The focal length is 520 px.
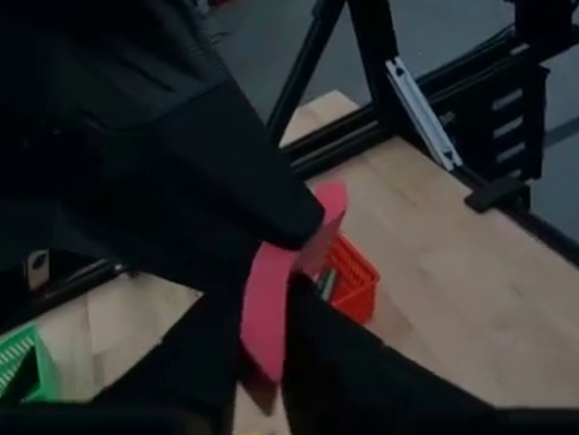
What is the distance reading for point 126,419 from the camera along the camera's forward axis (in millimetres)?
34

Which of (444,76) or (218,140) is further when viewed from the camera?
(444,76)

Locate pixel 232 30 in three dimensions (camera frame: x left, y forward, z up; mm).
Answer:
(420, 3682, 1343)

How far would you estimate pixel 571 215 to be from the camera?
1644 millimetres

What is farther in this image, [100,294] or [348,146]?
[348,146]

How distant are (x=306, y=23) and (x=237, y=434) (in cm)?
320.7

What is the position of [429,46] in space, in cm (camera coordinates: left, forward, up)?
(-65.7, 258.0, 81.9)

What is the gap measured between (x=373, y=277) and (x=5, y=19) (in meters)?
0.424

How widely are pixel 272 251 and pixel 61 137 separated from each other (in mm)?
59

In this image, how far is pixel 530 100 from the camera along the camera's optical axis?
2.492 feet

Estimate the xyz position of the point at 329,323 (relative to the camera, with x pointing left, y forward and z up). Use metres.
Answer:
(-0.006, 0.084, -0.017)

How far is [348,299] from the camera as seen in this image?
1.552 feet

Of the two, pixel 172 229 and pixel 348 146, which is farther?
pixel 348 146

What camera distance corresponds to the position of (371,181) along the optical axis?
672 mm

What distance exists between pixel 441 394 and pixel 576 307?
46.4cm

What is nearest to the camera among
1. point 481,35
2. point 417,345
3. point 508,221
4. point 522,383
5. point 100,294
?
point 522,383

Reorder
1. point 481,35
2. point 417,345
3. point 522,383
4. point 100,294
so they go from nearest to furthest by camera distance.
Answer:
point 522,383 → point 417,345 → point 100,294 → point 481,35

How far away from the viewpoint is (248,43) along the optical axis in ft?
11.170

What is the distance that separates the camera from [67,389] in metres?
0.552

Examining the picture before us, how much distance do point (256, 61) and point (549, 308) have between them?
2883 millimetres

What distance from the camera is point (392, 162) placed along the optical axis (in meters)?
0.686

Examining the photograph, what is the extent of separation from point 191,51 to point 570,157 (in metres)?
1.957

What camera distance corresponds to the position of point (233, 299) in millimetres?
93
